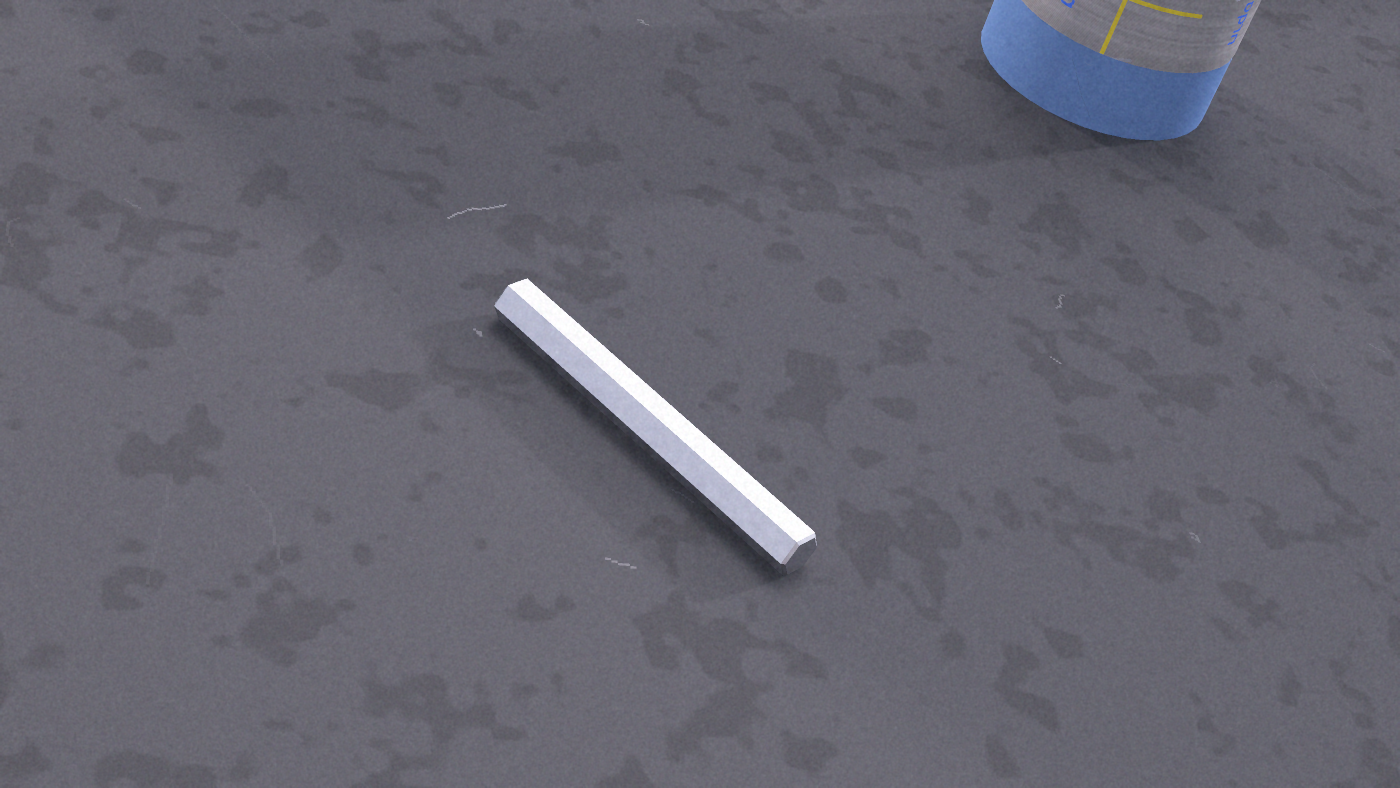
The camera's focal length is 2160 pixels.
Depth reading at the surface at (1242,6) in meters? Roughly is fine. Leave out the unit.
0.39
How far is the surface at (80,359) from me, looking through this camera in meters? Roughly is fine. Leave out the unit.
0.28
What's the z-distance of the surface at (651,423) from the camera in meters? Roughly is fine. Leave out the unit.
0.29
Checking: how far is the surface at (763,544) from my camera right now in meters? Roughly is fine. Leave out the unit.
0.28
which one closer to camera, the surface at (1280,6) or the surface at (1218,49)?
surface at (1218,49)
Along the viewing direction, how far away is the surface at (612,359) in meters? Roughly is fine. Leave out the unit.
0.30
